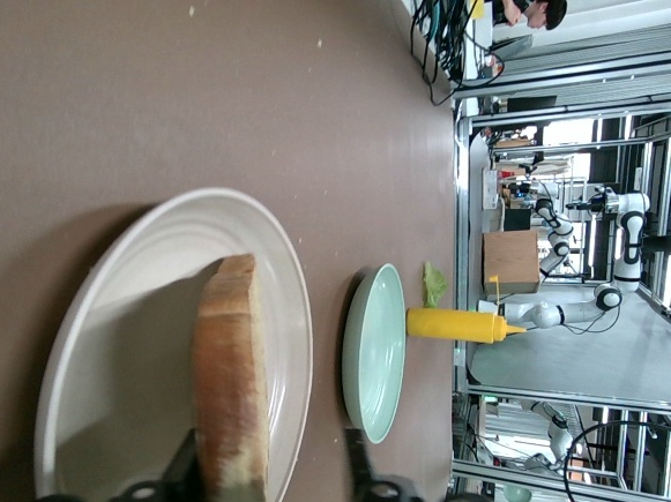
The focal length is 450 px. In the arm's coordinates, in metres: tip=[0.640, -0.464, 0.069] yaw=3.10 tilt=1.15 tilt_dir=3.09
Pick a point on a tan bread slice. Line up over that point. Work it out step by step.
Tan bread slice: at (228, 354)
Where the gripper would land: (132, 421)
Error right in the image ~ -0.034 m, after correcting for the viewing angle (in raw pixels, the point is right of the landing spot)
Error up in the image ~ 0.046 m
Image right, in the arm's axes = (cos(yaw), sin(yaw)) = (cos(3.10), sin(3.10)) = (-0.999, 0.042)
Image up, in the arm's axes = (-sin(yaw), cos(yaw)) = (-0.042, -0.999)
Move = error right * image right + error up * image up = -0.034 * (-0.999, 0.042) + 0.046 * (-0.042, -0.999) = (0.032, -0.047) m
New position = tip + move = (0.640, -0.464) + (0.032, -0.047) = (0.672, -0.511) m
Length of the move = sqrt(0.032**2 + (-0.047)**2) = 0.057 m
Already lined up (within 0.02 m)? 0.057 >= 0.02, so no
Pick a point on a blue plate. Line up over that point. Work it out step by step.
Blue plate: at (374, 339)
Where the gripper would land: (132, 421)
Error right in the image ~ 0.385 m
Error up in the image ~ -0.049 m, after correcting for the viewing angle (in raw pixels, the point is above the landing spot)
Image right, in the arm's axes = (cos(yaw), sin(yaw)) = (cos(3.10), sin(3.10)) = (-0.999, 0.042)
Image up, in the arm's axes = (-sin(yaw), cos(yaw)) = (-0.042, -0.999)
Move = error right * image right + error up * image up = 0.385 * (-0.999, 0.042) + (-0.049) * (-0.042, -0.999) = (-0.383, 0.065) m
New position = tip + move = (0.640, -0.464) + (-0.383, 0.065) = (0.257, -0.399) m
Length of the move = sqrt((-0.383)**2 + 0.065**2) = 0.388 m
Already lined up (within 0.02 m)? 0.388 >= 0.02, so no
